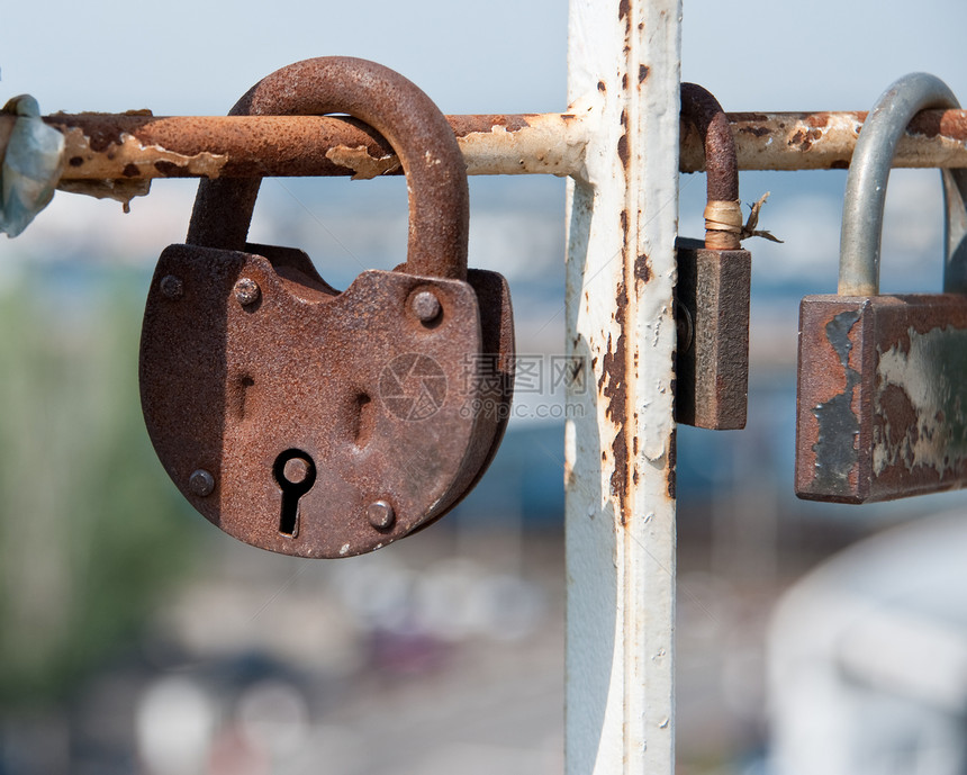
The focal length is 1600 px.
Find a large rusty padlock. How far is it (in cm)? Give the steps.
Position in the image: (326, 358)
Edge pixels: (292, 553), (380, 68)
Size in pixels = sqrt((380 - 292)^2 + (553 - 68)^2) = 493 px
Actual size: about 12.8 cm
Depth = focal length * actual size / size in pixels = 1600 * 12.8 / 493 = 41.5 cm
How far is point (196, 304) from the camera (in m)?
0.423
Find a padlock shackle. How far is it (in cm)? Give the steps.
Position in the image: (387, 119)
Edge pixels: (229, 113), (466, 178)
Size in pixels = sqrt((466 - 229)^2 + (178 - 113)^2) = 246 px
Actual size: about 6.2 cm
Depth = focal length * actual size / size in pixels = 1600 * 6.2 / 246 = 40.3 cm
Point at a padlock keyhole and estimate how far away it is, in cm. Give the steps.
Position in the image: (292, 486)
Edge pixels: (288, 534), (297, 450)
Size in pixels = sqrt((297 - 288)^2 + (534 - 450)^2) = 84 px
Actual size: about 2.2 cm
Depth = focal length * actual size / size in pixels = 1600 * 2.2 / 84 = 41.9 cm
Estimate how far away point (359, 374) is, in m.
0.408
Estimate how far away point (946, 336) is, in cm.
47.4
